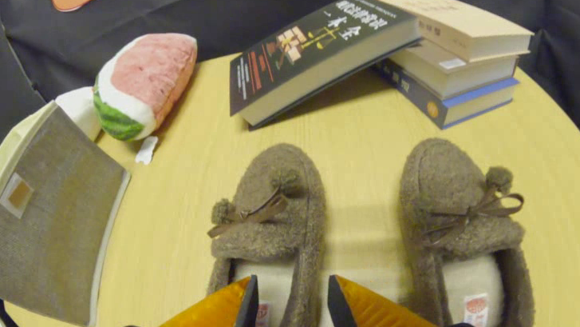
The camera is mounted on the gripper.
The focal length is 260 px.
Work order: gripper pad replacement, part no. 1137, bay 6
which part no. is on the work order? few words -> Part no. 1137
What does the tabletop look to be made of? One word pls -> Wood
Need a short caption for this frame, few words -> Fuzzy slippers and books on a table
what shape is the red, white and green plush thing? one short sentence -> It's a wedge, like a slice of watermelon.
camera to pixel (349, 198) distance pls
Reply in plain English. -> Looking through the camera, pixel (349, 198) is about 24.2 centimeters away.
